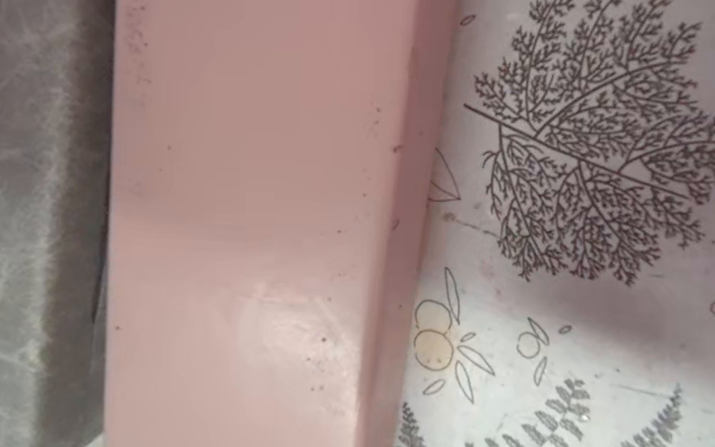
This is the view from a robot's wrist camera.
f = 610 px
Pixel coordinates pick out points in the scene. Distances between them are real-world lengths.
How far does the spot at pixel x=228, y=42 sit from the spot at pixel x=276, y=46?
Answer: 11 millimetres
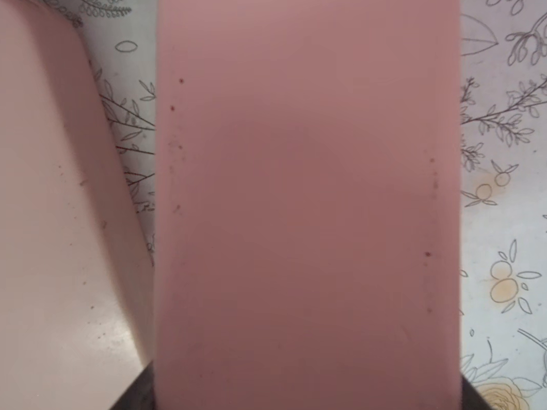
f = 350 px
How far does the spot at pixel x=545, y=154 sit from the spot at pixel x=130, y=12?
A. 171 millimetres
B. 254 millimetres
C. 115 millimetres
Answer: A
